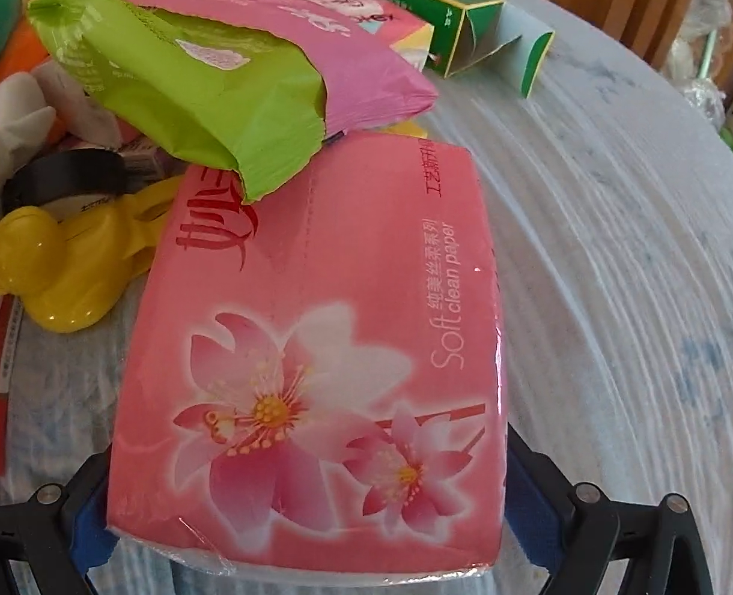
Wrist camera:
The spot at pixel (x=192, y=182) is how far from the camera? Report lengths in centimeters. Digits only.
9.0
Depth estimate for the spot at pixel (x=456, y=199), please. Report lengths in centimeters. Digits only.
9.7
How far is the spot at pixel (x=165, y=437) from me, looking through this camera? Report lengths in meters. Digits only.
0.062
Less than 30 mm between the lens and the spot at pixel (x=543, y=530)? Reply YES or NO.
NO.
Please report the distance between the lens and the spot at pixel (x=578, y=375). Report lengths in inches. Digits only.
4.6
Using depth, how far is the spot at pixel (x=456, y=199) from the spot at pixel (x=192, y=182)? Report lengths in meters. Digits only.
0.072
